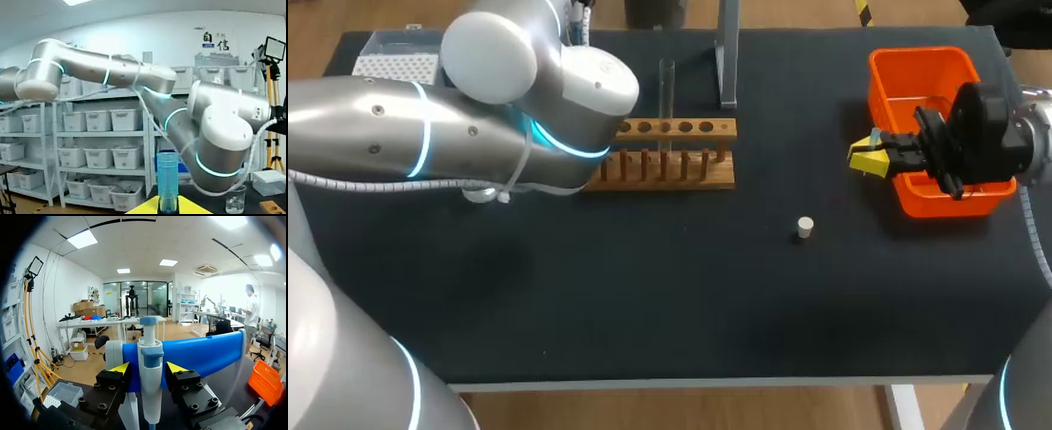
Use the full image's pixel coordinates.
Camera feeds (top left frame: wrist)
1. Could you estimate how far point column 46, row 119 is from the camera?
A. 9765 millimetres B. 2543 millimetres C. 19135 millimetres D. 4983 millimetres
B.
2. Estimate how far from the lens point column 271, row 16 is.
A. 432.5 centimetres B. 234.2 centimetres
B.
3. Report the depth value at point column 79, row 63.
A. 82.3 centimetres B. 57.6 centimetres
B.
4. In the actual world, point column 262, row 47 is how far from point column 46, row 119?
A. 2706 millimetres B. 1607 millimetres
A.
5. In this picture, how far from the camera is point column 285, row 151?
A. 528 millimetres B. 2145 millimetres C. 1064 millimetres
B.
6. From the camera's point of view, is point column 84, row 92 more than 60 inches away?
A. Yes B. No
A.
